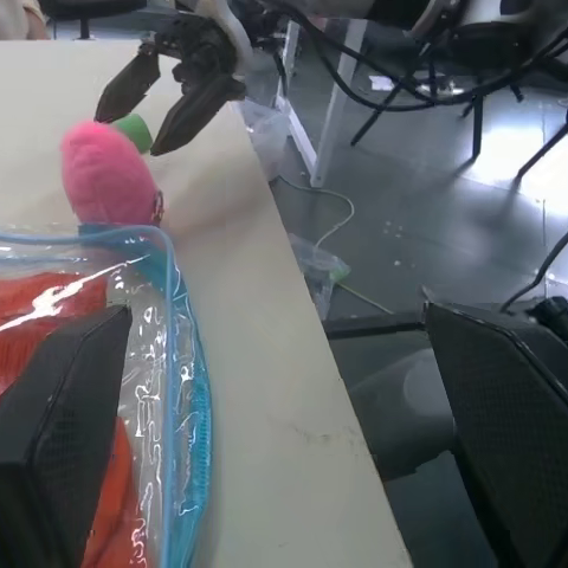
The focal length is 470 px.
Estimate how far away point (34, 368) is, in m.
0.069
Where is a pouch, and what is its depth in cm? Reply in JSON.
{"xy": [185, 368], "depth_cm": 27.7}
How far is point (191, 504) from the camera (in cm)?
21.7
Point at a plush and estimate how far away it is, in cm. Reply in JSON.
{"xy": [107, 178], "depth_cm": 30.7}
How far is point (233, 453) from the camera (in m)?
0.248
